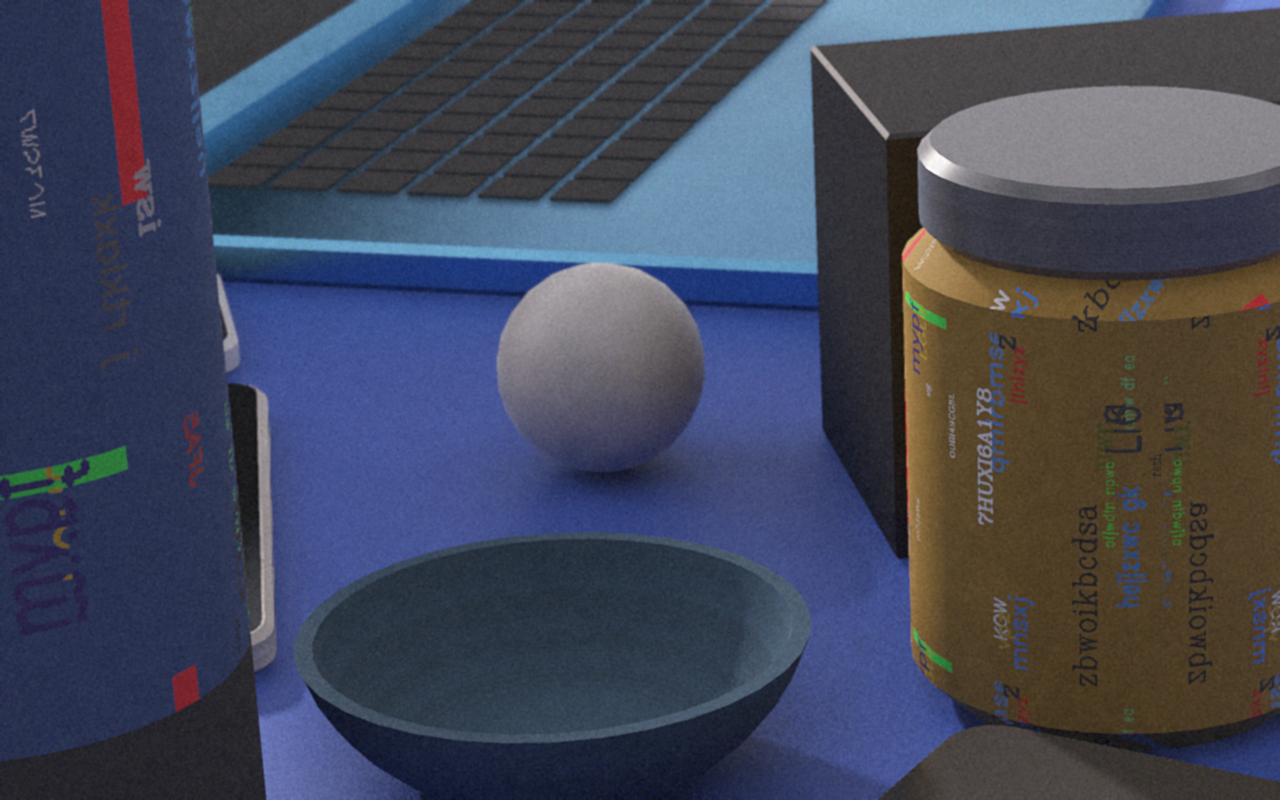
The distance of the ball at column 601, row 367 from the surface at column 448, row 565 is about 89 millimetres.
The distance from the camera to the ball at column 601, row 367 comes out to 654 millimetres.
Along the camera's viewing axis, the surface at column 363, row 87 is 938 millimetres out.
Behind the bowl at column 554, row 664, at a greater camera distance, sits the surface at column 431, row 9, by 456 millimetres.
